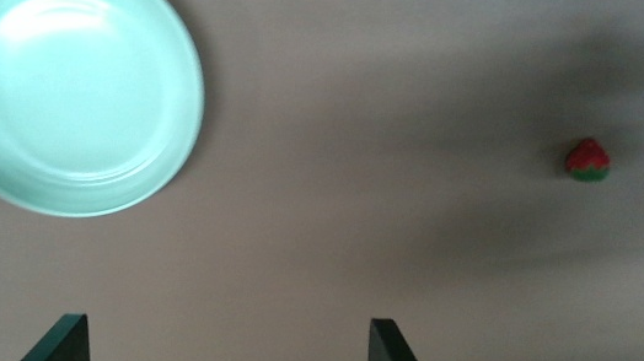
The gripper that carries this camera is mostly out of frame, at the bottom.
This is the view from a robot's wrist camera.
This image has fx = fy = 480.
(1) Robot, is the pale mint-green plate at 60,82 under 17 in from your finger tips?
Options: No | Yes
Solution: Yes
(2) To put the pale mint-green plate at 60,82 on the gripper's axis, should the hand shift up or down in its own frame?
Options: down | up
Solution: up
